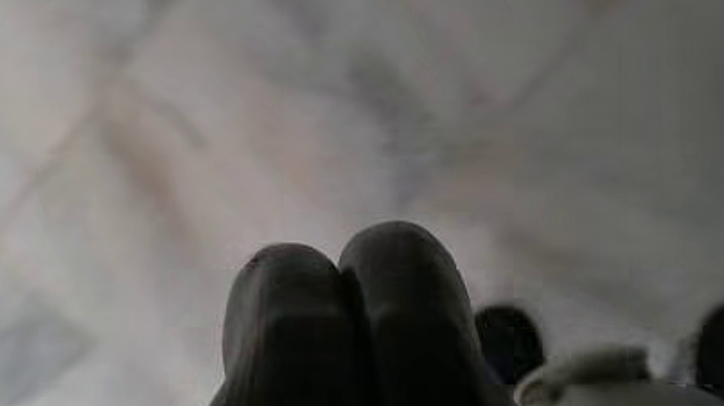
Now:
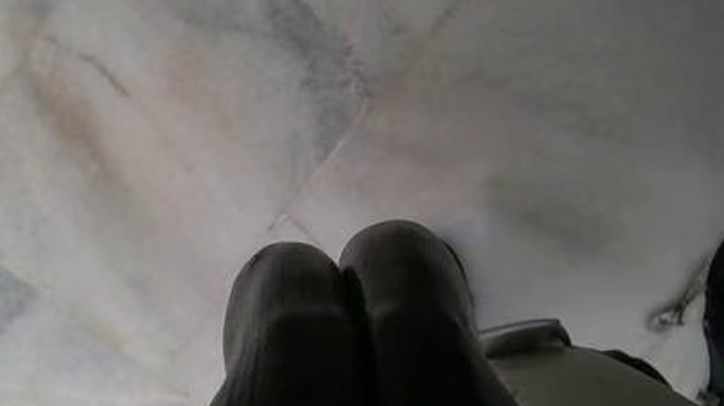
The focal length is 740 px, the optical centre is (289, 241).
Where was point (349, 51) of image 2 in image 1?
[429, 117]
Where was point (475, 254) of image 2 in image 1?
[545, 327]
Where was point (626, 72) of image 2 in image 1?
[705, 155]
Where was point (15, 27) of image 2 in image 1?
[94, 74]
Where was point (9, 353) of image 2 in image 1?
[61, 401]
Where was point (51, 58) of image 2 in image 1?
[128, 106]
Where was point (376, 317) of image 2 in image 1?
on the gripper
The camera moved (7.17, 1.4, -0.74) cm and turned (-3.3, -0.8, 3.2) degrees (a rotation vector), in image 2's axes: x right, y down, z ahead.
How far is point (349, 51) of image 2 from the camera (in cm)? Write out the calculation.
Match in image 1: (429, 117)
Lens distortion: small
Without the rotation = (429, 117) rotated by (3.3, 0.8, -3.2) degrees = (433, 64)
Disparity in x = 433 − 349 = 84 px
Pixels from centre = 433 − 289 = 144 px
Depth = (focal length × move right − pixels from centre × move ahead) ÷ disparity = (740 × 7.17 − 144 × (-0.74)) ÷ 84 = (5305.8 − (-106.56)) ÷ 84 = 5412.36 ÷ 84 = 64.4 cm
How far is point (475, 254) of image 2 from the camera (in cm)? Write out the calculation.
Match in image 1: (545, 327)
Lens distortion: small
Without the rotation = (545, 327) rotated by (3.3, 0.8, -3.2) degrees = (559, 270)
Disparity in x = 559 − 475 = 84 px
Pixels from centre = 559 − 289 = 270 px
Depth = (focal length × move right − pixels from centre × move ahead) ÷ disparity = (740 × 7.17 − 270 × (-0.74)) ÷ 84 = (5305.8 − (-199.8)) ÷ 84 = 5505.6 ÷ 84 = 65.5 cm
